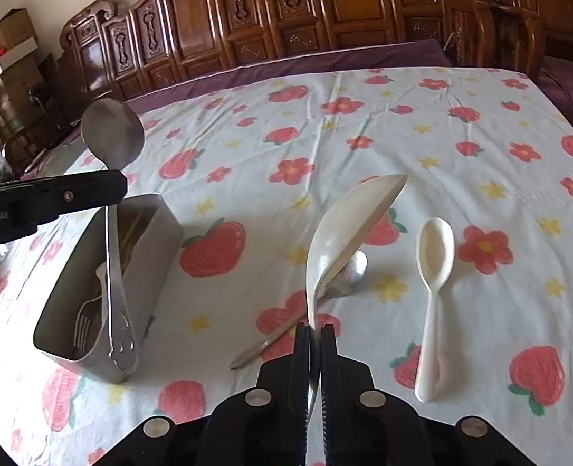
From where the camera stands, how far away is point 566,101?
20.91 inches

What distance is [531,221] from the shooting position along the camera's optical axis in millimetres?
257

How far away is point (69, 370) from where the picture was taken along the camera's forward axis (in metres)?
0.264

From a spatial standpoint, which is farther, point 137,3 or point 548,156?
point 137,3

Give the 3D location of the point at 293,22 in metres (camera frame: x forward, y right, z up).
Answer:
(1.104, 0.008, 0.840)

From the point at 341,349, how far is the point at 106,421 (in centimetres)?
22.8

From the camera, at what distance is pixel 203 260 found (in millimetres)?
335

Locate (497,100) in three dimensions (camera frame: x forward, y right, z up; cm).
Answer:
(42.5, 34.2, 23.0)

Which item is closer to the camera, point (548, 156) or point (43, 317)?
point (43, 317)

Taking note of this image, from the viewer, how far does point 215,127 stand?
0.565 metres

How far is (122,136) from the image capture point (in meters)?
0.167

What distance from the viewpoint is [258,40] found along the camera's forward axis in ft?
3.879

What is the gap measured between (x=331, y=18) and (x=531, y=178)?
1.085m

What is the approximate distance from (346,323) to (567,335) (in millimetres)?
188

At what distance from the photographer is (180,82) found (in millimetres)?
1390

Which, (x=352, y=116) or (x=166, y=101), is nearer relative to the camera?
(x=352, y=116)

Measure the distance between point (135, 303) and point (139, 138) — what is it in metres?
0.172

